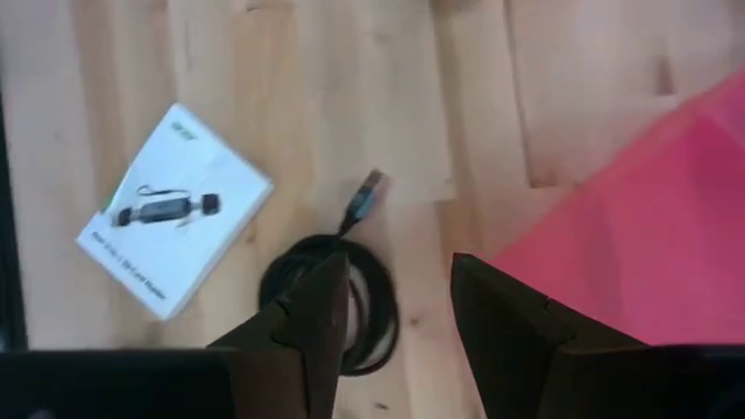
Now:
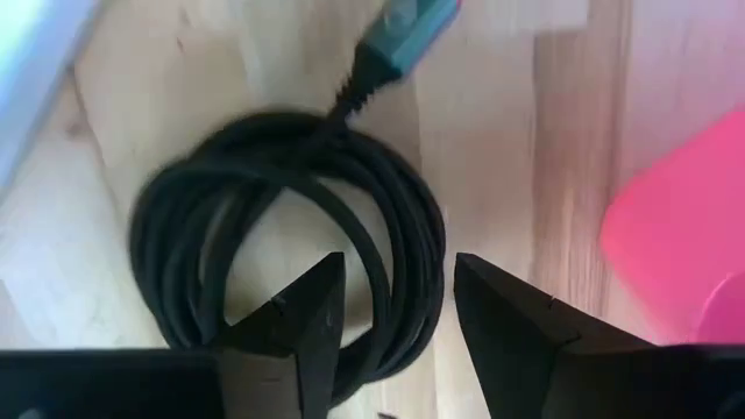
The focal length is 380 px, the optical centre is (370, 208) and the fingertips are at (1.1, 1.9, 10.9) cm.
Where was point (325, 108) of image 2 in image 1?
[335, 233]
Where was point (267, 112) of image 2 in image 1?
[317, 234]
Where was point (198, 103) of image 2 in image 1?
[297, 232]
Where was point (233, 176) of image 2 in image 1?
[307, 262]
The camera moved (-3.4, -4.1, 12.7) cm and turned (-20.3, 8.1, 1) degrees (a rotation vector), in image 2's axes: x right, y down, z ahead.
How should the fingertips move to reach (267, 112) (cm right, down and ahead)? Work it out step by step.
In image 1: (317, 234)
Lens distortion: small, but the point shifts too little to triangulate reliably
Depth by eye ≈ 10.0 cm
Right of the camera = (x - centre x) × depth / focal length = (267 - 370) × 10.0 / 380 = -2.7 cm
Down from the camera = (y - centre y) × depth / focal length = (112 - 208) × 10.0 / 380 = -2.5 cm
Offset = (right, down, depth) - fingertips = (-2.7, -2.5, 10.0) - (1.1, 1.9, 10.9) = (-3.8, -4.4, -0.9) cm
If I closed now, would that point be between the fingertips? no
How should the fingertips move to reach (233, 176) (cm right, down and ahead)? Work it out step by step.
In image 1: (307, 262)
Lens distortion: small
Without the rotation = (307, 262) rotated by (20.3, -8.1, -1) degrees = (248, 127)
Parallax in y = 127 - 176 = -49 px
Pixels from centre = 127 - 208 = -81 px
Depth = (focal length × move down - pixels from centre × move ahead) / parallax = (380 × (-4.1) - (-81) × 12.7) / (-49) = (-1558 - (-1028.7)) / (-49) = -529.3 / (-49) = 10.8 cm
Right of the camera = (x - centre x) × depth / focal length = (233 - 370) × 10.8 / 380 = -3.9 cm
Down from the camera = (y - centre y) × depth / focal length = (176 - 208) × 10.8 / 380 = -0.9 cm
Offset = (right, down, depth) - fingertips = (-3.9, -0.9, 10.8) - (1.1, 1.9, 10.9) = (-5.0, -2.8, -0.1) cm
If I closed now, would that point be between the fingertips? no
